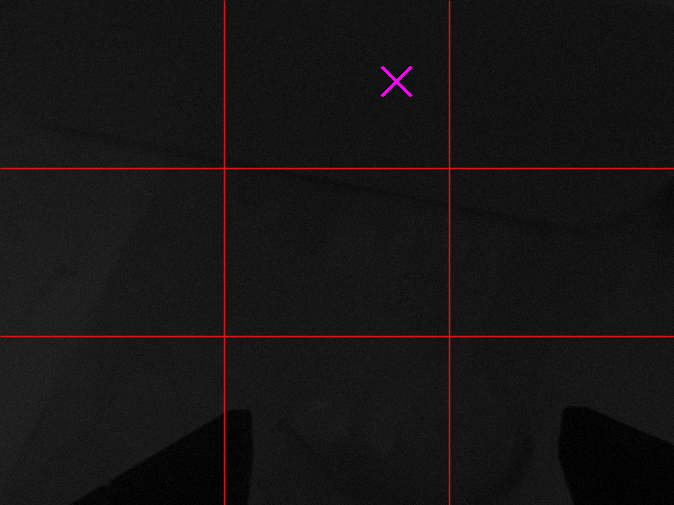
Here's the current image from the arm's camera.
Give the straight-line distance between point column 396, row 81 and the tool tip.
About 6.3 centimeters.
